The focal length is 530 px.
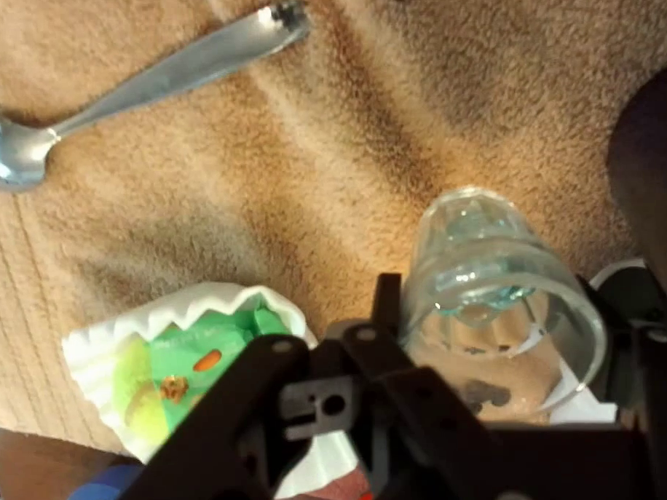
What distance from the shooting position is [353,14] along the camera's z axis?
0.21 meters

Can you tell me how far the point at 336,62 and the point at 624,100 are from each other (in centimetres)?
11.4

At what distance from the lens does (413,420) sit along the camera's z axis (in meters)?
0.09

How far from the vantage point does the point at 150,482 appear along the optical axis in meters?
0.08

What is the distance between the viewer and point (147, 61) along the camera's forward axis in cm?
24.3

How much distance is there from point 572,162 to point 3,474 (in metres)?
0.52

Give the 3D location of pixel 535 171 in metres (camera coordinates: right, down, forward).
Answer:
(0.086, -0.033, 0.221)

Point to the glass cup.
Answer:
(473, 264)

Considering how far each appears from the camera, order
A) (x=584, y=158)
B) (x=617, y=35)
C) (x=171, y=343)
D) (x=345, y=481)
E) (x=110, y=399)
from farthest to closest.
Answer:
(x=345, y=481)
(x=110, y=399)
(x=171, y=343)
(x=584, y=158)
(x=617, y=35)

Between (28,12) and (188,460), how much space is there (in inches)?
9.33

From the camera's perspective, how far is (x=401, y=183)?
0.783 feet

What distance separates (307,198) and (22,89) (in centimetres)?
14.4

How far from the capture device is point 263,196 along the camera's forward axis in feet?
0.85

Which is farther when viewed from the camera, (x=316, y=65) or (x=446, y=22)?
(x=316, y=65)

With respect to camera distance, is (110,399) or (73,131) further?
(110,399)

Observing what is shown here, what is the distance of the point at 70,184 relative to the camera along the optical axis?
11.33 inches

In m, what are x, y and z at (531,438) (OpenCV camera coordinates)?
(0.035, 0.033, 0.091)

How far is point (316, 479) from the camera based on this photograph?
304 millimetres
